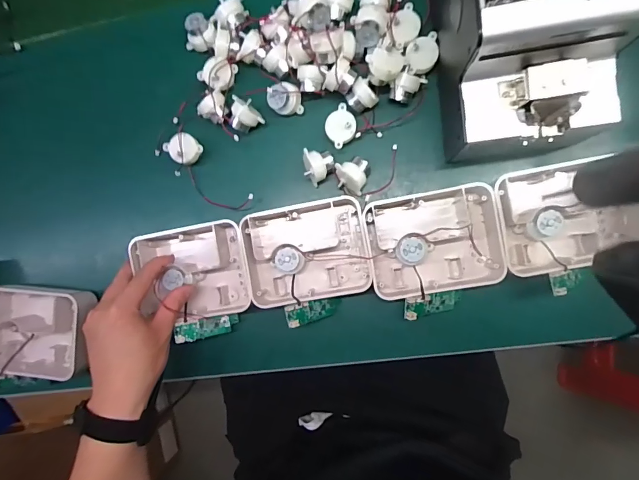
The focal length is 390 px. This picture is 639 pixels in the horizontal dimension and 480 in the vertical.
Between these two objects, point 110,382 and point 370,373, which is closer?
point 110,382

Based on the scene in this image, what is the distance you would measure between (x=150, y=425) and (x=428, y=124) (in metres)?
0.417

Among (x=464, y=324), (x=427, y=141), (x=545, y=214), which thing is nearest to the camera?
(x=545, y=214)

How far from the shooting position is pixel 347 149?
1.449ft

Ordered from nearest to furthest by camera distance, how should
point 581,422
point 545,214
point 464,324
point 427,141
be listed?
point 545,214 → point 427,141 → point 464,324 → point 581,422

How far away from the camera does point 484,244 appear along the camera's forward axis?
0.421 m

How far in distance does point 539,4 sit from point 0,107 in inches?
25.22

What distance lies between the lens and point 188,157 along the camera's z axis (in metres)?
0.431

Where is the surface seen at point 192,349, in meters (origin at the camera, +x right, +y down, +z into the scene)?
(-0.149, 0.129, 0.454)

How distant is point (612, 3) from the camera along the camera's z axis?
0.921 feet

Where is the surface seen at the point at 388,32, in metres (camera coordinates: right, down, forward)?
(0.069, -0.209, 0.409)

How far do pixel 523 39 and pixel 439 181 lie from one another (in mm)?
163

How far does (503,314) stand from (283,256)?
0.882ft

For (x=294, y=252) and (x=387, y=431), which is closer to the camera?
(x=294, y=252)

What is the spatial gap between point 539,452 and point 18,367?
49.49 inches

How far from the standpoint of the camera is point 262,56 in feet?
1.414

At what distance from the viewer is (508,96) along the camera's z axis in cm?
34.8

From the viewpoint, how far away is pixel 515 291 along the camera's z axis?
458mm

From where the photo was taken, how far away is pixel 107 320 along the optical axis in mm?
354

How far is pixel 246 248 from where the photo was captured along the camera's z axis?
416 mm

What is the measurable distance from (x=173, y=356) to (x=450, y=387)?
0.333 metres

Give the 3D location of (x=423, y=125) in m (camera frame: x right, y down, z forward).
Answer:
(0.110, -0.122, 0.431)

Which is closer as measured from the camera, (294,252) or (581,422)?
(294,252)
